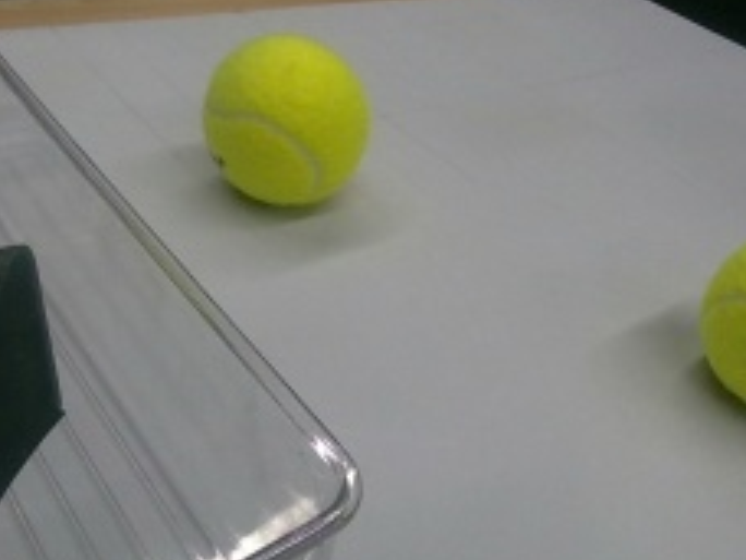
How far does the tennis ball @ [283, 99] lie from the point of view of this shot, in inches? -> 10.3
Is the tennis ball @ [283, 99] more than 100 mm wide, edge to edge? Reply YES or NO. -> NO
